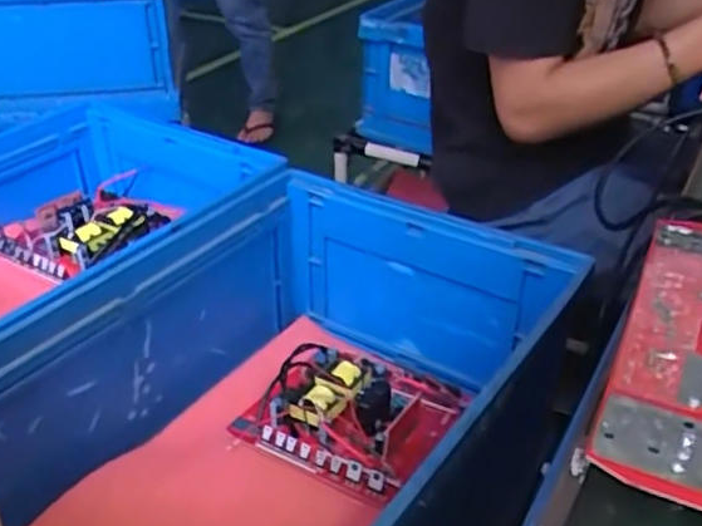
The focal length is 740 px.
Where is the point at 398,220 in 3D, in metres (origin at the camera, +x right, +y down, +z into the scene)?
(0.050, -0.045, 0.794)

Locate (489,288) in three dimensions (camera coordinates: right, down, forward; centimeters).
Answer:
(14.1, 2.6, 77.4)

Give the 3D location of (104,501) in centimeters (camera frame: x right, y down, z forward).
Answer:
(-23.2, 22.5, 68.9)

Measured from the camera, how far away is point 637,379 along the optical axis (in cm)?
30.4

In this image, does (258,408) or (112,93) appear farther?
(112,93)

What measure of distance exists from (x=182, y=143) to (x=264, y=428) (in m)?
0.38

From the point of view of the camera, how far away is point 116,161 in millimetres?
1028

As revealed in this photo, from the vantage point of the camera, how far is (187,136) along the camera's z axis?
2.995 ft

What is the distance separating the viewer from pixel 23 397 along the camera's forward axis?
0.64 m

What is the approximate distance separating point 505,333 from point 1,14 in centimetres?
108.3

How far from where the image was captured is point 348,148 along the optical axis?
151.3cm

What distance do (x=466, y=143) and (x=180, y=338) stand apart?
17.79 inches

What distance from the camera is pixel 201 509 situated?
69.6cm

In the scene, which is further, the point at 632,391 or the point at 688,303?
the point at 688,303

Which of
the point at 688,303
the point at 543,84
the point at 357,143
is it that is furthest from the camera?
the point at 357,143

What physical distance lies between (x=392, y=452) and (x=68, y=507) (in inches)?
12.22

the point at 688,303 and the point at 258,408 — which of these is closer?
the point at 688,303

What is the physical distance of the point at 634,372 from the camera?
12.11 inches

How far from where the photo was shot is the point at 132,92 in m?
1.34

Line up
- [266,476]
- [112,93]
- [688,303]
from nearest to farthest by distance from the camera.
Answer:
[688,303] → [266,476] → [112,93]

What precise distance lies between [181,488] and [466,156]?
0.55 m

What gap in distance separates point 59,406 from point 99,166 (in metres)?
0.45

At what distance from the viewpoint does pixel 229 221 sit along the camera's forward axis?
779 millimetres
